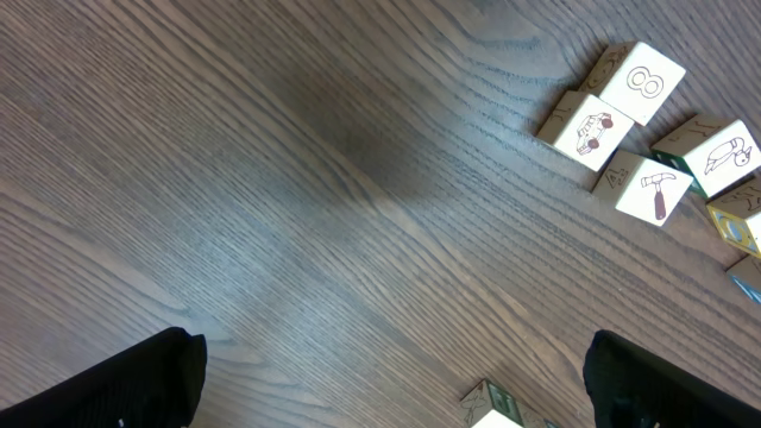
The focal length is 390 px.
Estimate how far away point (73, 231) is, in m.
0.261
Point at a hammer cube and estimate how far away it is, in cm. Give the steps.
Position in the image: (643, 186)
Edge pixels: (631, 214), (652, 161)
Size in pixels = √((652 - 631)² + (214 - 161)²) = 57 px
Actual size ≈ 3.0 cm
Depth = focal length · actual size / size in pixels = 390 · 3.0 / 57 = 20.5 cm
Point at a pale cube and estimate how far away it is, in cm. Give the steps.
Position in the image: (635, 76)
Edge pixels: (600, 58), (664, 101)
Size in pixels = √((664 - 600)² + (101 - 58)²) = 77 px
Actual size ≈ 3.8 cm
Depth = focal length · actual size / size in pixels = 390 · 3.8 / 77 = 19.2 cm
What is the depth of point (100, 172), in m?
0.246
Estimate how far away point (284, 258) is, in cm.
26.2
